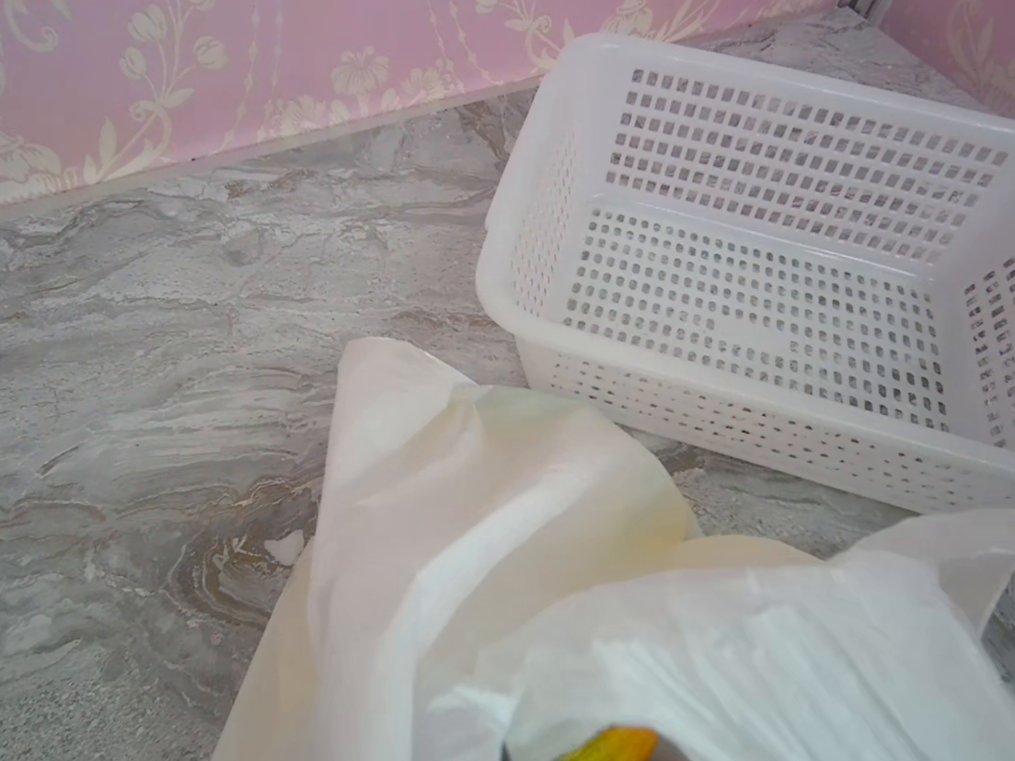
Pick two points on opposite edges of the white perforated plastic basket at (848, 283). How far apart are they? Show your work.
Real size ≈ 25.1 cm
Opposite edges: (833, 485), (922, 100)
Size in the image = √((922 - 833)² + (485 - 100)²) = 395 px
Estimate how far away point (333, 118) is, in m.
0.55
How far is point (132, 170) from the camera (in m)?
0.51
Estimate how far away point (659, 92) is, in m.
0.44
